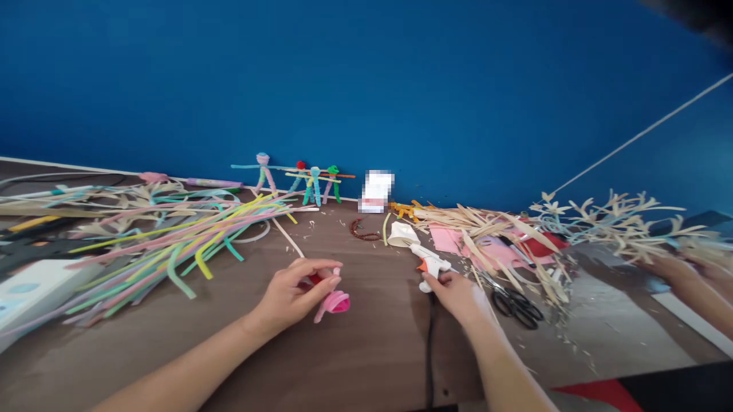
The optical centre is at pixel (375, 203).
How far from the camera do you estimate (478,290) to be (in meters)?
0.315

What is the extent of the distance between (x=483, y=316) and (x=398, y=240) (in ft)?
0.732

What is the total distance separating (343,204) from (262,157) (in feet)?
0.806

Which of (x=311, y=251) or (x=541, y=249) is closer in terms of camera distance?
(x=311, y=251)

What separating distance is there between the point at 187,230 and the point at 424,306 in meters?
0.457

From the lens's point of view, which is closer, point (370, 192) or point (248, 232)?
point (248, 232)

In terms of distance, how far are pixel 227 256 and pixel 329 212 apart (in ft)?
0.771

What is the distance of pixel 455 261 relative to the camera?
44.9 centimetres

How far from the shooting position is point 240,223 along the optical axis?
1.165 feet

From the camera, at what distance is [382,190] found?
530 millimetres

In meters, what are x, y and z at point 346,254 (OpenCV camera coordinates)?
(-0.061, 0.142, 0.389)

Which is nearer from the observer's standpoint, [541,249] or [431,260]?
[431,260]

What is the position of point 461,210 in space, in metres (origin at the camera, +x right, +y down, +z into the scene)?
(0.278, 0.032, 0.597)

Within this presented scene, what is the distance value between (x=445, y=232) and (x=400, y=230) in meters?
0.160

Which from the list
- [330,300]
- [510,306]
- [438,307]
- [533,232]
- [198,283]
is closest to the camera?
[330,300]

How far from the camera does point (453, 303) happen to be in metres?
0.299

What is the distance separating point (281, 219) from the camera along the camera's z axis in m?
0.431

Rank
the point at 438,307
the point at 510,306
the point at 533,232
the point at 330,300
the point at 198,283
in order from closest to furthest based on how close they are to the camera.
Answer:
the point at 330,300
the point at 198,283
the point at 438,307
the point at 510,306
the point at 533,232

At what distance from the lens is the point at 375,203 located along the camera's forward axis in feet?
1.734

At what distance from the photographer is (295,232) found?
1.337 feet

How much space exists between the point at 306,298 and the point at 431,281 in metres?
0.230

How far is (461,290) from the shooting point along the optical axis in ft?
1.026

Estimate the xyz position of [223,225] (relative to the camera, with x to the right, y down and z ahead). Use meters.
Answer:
(-0.278, 0.053, 0.339)
